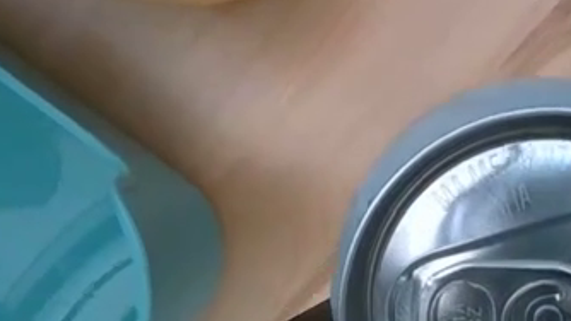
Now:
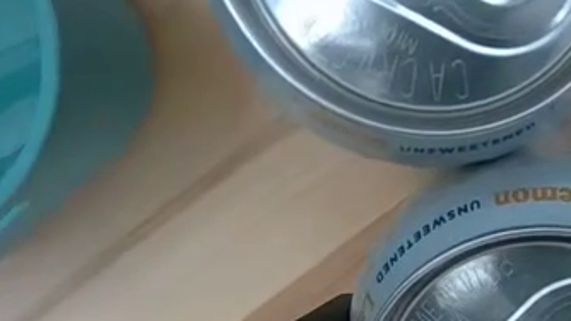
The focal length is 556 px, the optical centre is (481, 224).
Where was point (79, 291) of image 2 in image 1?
out of view
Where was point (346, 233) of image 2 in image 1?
out of view
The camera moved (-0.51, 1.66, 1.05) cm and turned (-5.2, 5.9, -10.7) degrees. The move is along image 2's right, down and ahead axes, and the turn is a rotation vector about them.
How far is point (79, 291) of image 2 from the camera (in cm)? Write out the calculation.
Same point in image 1: out of view, so can't triangulate
Depth by eye: about 19.4 cm
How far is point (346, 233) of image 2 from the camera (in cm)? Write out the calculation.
Same point in image 1: out of view, so can't triangulate
Depth by eye: about 20.1 cm
